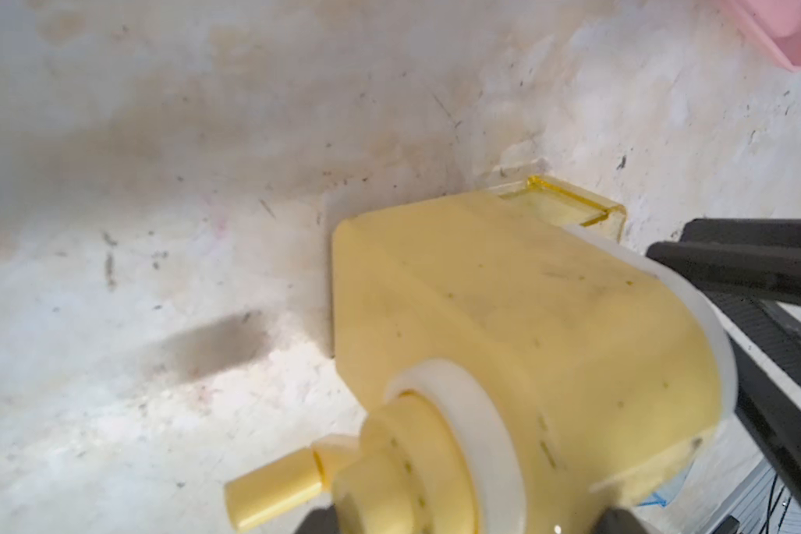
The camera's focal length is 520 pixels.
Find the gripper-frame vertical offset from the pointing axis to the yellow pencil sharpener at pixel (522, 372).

Up 26 millimeters.

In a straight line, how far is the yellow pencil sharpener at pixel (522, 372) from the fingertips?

Approximately 29 millimeters.

